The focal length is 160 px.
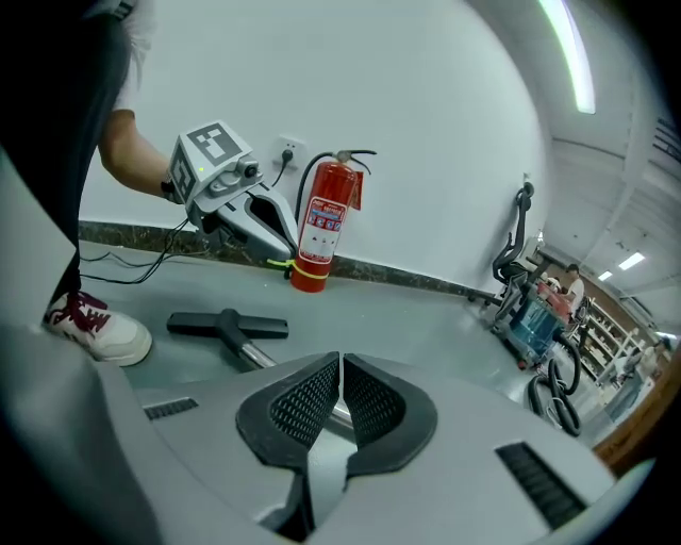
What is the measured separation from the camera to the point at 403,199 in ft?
2.066

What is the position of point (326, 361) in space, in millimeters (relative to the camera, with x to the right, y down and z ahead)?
(-10, 54, 92)

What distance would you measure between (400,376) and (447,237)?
1.001 m

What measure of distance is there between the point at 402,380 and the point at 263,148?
23.81 inches

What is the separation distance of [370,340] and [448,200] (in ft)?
2.590

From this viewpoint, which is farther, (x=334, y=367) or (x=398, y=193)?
(x=398, y=193)

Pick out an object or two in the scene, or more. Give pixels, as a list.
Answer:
- white wall (427,128)

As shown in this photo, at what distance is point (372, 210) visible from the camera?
24.06 inches

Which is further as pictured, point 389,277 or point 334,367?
point 389,277

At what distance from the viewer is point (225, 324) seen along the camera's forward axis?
10.39 inches

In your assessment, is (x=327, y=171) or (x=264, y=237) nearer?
(x=264, y=237)

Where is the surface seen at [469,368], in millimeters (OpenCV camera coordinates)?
(462, 344, 440)

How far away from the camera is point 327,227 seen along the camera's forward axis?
451 mm

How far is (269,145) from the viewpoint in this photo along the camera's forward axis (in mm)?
390

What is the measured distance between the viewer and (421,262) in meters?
0.851

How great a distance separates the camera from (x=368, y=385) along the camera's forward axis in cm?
7.3

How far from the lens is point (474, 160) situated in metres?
0.630

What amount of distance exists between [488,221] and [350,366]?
4.712 ft
